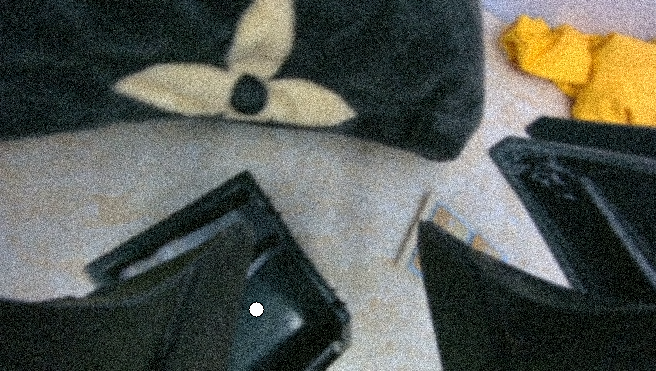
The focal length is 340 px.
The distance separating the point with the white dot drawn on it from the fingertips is 19.6 cm.
